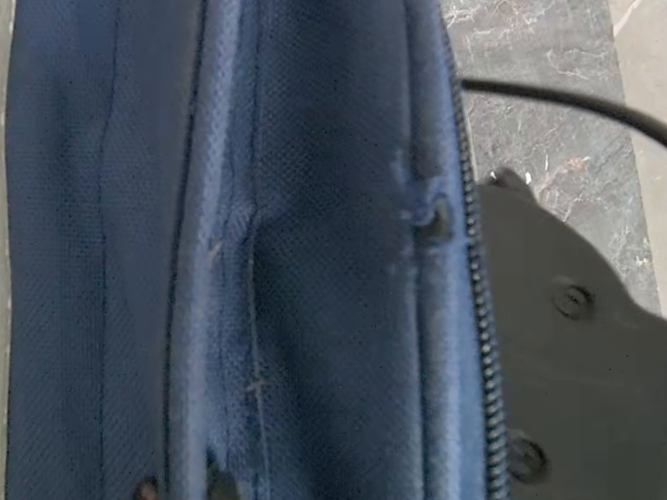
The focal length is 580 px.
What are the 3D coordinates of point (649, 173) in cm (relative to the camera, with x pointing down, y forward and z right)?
(-8.4, 73.0, 32.6)

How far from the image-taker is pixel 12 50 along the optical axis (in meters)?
0.103

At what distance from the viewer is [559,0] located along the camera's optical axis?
0.647 m

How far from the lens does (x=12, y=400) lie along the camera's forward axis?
10.6 centimetres

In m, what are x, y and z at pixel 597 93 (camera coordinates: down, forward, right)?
(-0.156, 0.676, 0.260)

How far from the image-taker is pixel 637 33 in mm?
727

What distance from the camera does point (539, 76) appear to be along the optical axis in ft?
2.010

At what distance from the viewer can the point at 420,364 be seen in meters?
0.092

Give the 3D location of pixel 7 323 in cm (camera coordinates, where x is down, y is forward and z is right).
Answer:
(1.4, 10.7, -6.5)

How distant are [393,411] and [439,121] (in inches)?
1.60

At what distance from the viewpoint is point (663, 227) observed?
0.732m

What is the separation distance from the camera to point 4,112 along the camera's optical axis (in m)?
0.105

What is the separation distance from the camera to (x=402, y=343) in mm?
92
